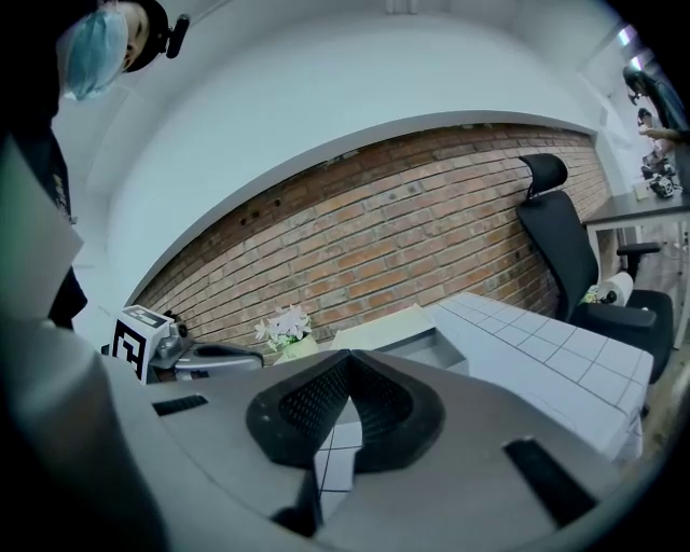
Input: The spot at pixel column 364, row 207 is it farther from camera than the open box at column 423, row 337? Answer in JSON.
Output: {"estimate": true}
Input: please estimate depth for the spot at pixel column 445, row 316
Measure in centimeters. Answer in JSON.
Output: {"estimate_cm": 46.3}
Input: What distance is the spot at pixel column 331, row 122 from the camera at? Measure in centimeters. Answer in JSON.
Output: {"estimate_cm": 46.5}
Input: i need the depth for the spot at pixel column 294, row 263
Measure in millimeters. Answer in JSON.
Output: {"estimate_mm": 657}
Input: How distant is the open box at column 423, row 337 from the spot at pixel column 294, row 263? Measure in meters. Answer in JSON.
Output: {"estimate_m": 0.538}
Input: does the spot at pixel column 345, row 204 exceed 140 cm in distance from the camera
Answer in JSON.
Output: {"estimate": false}
